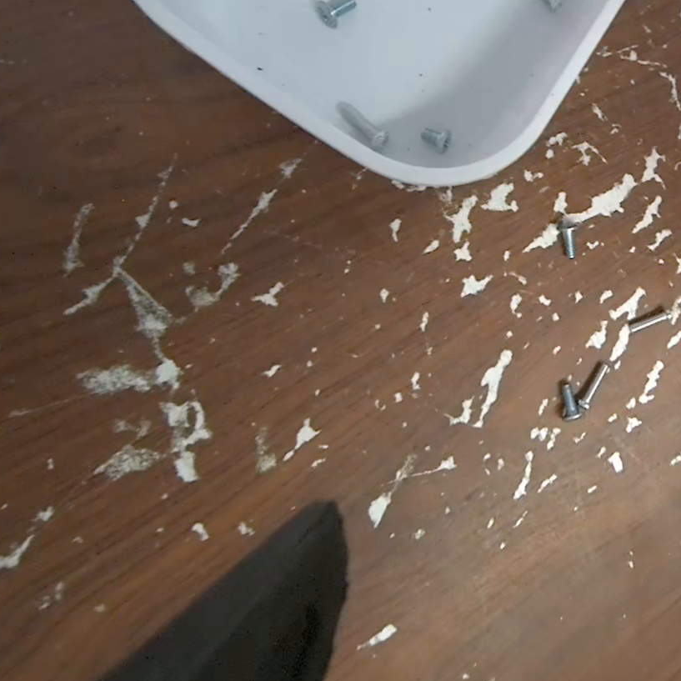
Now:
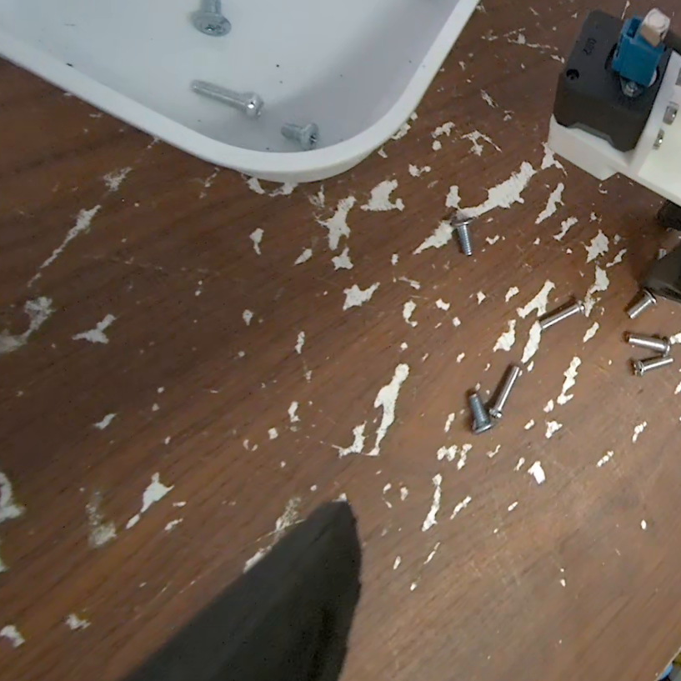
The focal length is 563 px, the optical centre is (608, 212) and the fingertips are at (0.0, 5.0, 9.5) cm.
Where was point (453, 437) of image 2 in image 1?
[545, 420]
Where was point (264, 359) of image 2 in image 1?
[395, 333]
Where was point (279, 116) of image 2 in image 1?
[417, 123]
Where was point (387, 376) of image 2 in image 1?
[493, 359]
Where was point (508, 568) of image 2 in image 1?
[583, 543]
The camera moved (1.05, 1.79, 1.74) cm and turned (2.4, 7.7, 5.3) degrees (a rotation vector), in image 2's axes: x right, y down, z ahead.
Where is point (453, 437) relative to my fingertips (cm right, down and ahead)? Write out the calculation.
Match in image 1: (545, 420)
Lens distortion: small
Without the rotation = (545, 420) rotated by (-2.4, -7.7, -5.3) degrees = (487, 461)
Parallax in x = 487 - 453 = 34 px
Pixels from centre = 487 - 608 = -121 px
Depth = (focal length * move right - pixels from centre * move ahead) / parallax = (563 * 1.05 - (-121) * 1.74) / 34 = (591.15 - (-210.54)) / 34 = 801.69 / 34 = 23.6 cm
Right of the camera: about -6.5 cm
Down from the camera: about 8.9 cm
Offset = (right, down, depth) - fingertips = (-6.5, 8.9, 23.6) - (0.0, 5.0, 9.5) = (-6.5, 3.9, 14.1) cm
Would the fingertips close on that exact spot? no
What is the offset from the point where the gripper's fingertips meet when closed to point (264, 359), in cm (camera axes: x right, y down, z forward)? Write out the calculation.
Match in image 1: (395, 333)
Lens distortion: small
Without the rotation = (395, 333) rotated by (-2.4, -7.7, -5.3) degrees = (315, 391)
Parallax in x = 315 - 264 = 51 px
Pixels from centre = 315 - 608 = -293 px
Depth = (focal length * move right - pixels from centre * move ahead) / parallax = (563 * 1.05 - (-293) * 1.74) / 51 = (591.15 - (-509.82)) / 51 = 1100.97 / 51 = 21.6 cm
Right of the camera: about -13.3 cm
Down from the camera: about 5.3 cm
Offset = (right, down, depth) - fingertips = (-13.3, 5.3, 21.6) - (0.0, 5.0, 9.5) = (-13.3, 0.3, 12.1) cm
Would the fingertips close on that exact spot? no
